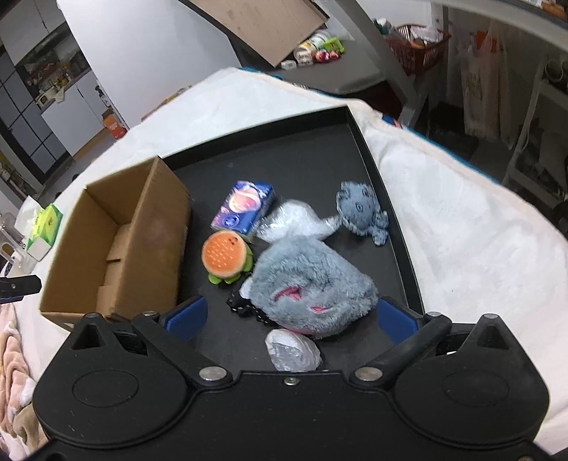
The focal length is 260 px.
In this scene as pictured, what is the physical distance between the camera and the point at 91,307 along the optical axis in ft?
0.91

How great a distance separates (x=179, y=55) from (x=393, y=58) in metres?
1.41

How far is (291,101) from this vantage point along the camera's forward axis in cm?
45.8

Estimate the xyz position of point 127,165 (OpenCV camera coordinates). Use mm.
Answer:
(-391, -161, 531)

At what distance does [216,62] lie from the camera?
1421mm

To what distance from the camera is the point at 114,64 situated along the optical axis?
1040 millimetres

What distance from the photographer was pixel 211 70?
4.714 ft

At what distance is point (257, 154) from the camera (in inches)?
14.89

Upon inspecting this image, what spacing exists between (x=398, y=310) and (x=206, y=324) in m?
0.21

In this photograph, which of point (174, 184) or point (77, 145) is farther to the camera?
point (77, 145)

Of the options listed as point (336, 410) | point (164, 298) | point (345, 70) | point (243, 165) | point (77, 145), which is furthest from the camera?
point (77, 145)

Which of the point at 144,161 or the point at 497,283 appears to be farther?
the point at 144,161

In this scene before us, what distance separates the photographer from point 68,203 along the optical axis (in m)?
0.56

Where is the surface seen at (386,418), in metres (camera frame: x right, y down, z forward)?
(0.019, 0.037, 0.040)

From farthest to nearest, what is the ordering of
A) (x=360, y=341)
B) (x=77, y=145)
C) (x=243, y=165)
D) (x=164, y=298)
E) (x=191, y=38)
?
(x=77, y=145)
(x=191, y=38)
(x=243, y=165)
(x=164, y=298)
(x=360, y=341)

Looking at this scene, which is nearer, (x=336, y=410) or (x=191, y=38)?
(x=336, y=410)

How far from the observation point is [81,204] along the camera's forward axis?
29.0 centimetres

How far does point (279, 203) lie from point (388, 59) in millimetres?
420

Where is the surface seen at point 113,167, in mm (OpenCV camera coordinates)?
(-462, -169, 558)

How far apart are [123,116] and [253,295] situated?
167.9cm

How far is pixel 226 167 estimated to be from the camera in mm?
382

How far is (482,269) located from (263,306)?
20.7 centimetres

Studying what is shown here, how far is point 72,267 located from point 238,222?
0.24 metres
